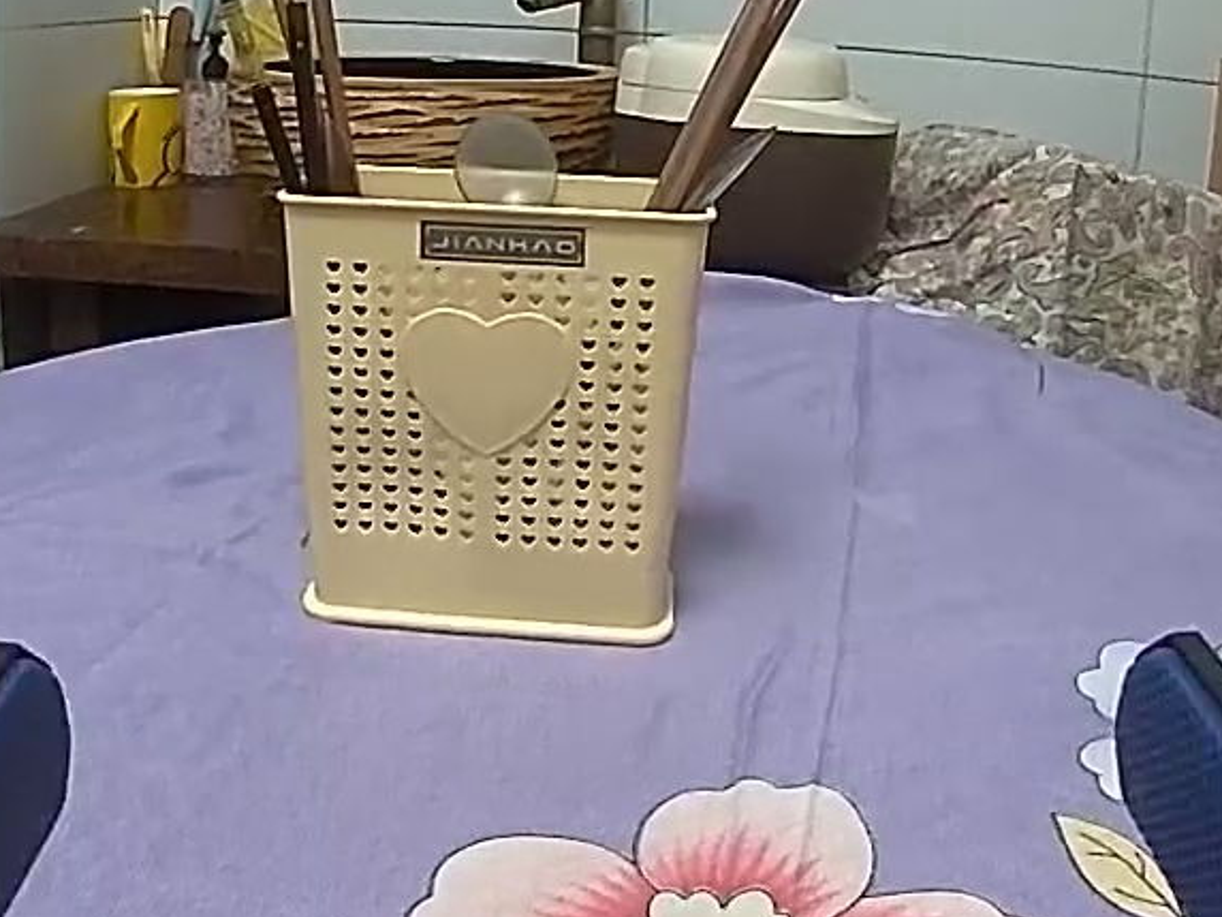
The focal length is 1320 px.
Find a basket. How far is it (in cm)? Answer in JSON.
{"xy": [498, 366], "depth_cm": 43.9}
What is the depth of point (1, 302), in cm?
118.8
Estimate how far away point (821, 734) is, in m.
0.40
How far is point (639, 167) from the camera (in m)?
1.06
